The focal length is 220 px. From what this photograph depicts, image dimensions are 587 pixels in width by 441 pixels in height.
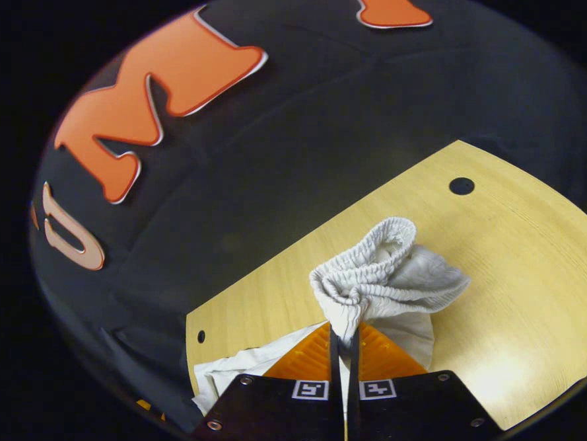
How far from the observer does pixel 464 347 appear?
0.151 m

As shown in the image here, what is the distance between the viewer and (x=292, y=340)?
316 mm

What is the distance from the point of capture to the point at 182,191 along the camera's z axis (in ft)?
1.319

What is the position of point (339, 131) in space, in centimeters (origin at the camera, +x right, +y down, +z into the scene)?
(8.3, -20.4, 38.2)

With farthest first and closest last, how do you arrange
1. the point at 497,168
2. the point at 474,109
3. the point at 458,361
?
the point at 474,109 > the point at 497,168 > the point at 458,361

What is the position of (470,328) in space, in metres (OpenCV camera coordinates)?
(0.216, 0.159, 0.163)

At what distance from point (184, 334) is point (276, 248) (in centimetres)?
54.8

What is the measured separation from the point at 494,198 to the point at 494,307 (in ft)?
0.745

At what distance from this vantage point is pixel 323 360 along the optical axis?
84 mm

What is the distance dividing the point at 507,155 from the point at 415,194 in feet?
1.054

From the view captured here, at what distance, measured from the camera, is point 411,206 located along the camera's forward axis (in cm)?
36.6

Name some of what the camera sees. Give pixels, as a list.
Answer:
- white trousers (391, 299)
- wooden table (530, 266)

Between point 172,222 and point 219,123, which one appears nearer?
point 219,123

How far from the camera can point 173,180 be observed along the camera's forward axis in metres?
0.380

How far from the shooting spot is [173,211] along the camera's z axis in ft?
1.405

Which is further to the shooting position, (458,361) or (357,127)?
(357,127)

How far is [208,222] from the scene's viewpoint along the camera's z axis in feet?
1.551

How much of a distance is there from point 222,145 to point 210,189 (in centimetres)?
10.9
